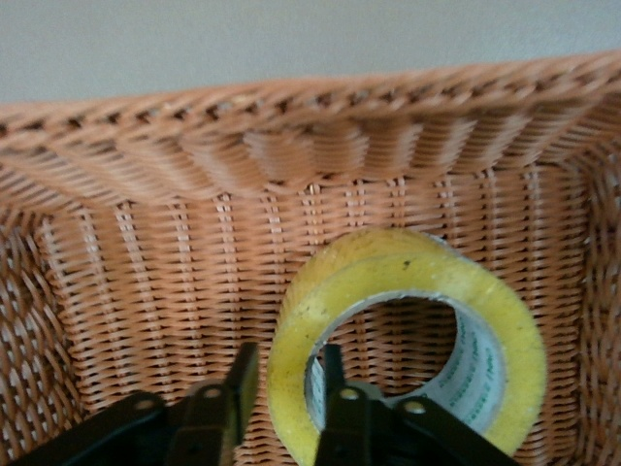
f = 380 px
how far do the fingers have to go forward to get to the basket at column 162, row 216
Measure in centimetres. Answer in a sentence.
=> The approach-axis offset between the TCP and the basket at column 162, row 216 is 3.0 centimetres.
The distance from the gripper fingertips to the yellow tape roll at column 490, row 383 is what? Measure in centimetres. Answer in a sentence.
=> The yellow tape roll at column 490, row 383 lies roughly 8.6 centimetres from the fingertips.
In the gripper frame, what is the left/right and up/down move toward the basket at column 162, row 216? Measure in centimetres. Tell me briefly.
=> You'd move 6.6 centimetres left and 7.0 centimetres up.
